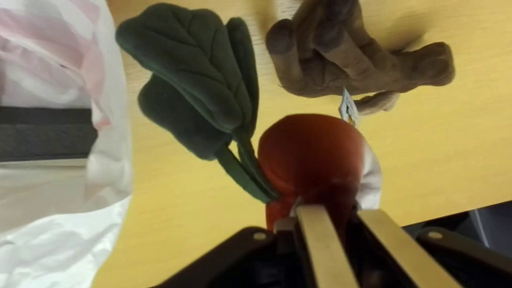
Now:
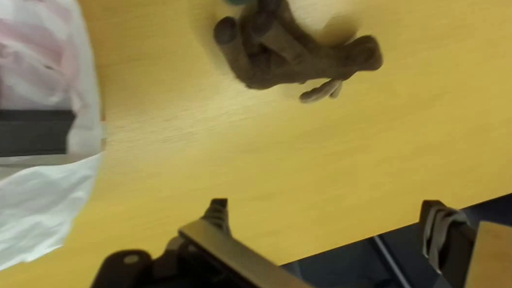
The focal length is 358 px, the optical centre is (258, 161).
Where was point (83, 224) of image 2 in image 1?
hidden
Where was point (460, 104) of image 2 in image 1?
[511, 113]
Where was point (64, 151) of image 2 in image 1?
[79, 155]
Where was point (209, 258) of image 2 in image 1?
on the gripper
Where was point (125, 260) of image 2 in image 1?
on the gripper
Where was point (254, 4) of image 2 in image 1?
out of view
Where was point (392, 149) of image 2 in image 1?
[428, 154]
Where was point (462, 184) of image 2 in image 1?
[487, 186]
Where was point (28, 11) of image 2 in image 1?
[41, 0]
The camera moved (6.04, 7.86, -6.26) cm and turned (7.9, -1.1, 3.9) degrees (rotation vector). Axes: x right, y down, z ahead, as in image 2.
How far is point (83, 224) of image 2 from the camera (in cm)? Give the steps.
Same point in image 1: hidden, so can't triangulate
Depth by eye ≈ 63.6 cm
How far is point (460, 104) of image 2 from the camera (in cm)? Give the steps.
Same point in image 1: (511, 113)
Lens distortion: small
With the camera's turn undone = (511, 113) rotated by (-7.9, 1.1, -3.9) degrees = (516, 145)
Shift in x = 516 - 460 = 56 px
Pixels from centre = 516 - 258 = 258 px
Depth = (focal length · move right - pixels from centre · move ahead) / shift = (358 · 6.04 - 258 · (-6.26)) / 56 = (2162.32 - (-1615.08)) / 56 = 3777.4 / 56 = 67.5 cm
